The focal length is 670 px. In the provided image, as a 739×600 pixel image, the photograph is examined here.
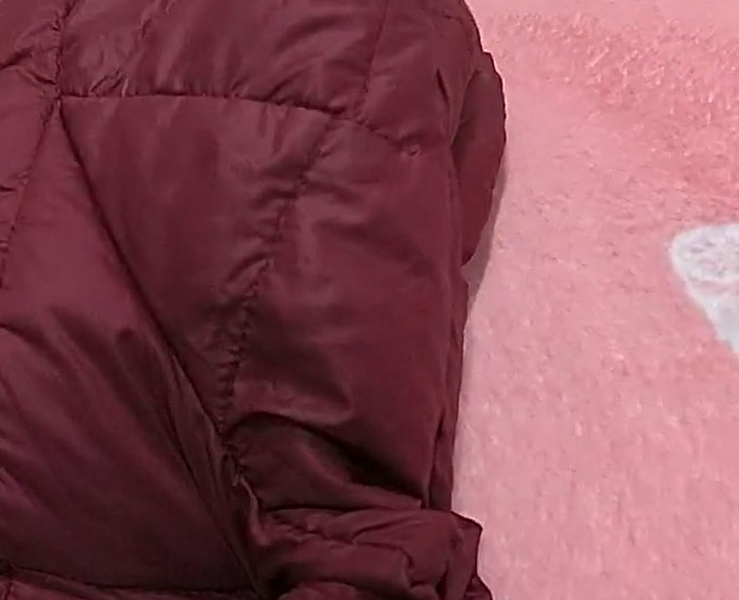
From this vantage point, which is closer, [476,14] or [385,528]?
[385,528]

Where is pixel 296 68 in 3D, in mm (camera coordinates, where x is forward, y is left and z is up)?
(117, 12, 42)

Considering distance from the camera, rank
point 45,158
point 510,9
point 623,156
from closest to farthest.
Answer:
point 45,158 → point 623,156 → point 510,9

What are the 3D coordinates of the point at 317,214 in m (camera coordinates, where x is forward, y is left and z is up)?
(0.111, 0.008, 0.014)

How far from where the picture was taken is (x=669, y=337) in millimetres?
154

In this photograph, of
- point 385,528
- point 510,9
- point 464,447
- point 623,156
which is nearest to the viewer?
point 385,528

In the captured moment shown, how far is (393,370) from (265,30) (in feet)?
0.22

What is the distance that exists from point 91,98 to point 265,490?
85 mm

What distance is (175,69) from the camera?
4.74 inches

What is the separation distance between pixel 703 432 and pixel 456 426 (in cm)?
5.7

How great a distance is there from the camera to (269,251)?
4.25 inches

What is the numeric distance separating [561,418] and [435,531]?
0.179ft

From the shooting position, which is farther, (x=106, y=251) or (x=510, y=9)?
(x=510, y=9)

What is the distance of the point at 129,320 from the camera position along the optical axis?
108 millimetres

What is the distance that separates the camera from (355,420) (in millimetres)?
105

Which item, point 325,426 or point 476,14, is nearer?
point 325,426

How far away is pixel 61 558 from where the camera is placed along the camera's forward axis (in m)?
0.11

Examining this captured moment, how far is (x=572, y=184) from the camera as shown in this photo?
0.677ft

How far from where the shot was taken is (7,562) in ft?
0.35

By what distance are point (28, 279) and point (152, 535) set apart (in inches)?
2.04

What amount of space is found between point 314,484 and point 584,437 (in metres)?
0.07

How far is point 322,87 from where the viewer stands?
116 mm

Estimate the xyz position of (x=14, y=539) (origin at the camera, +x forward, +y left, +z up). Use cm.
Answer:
(10.5, 6.5, -4.2)
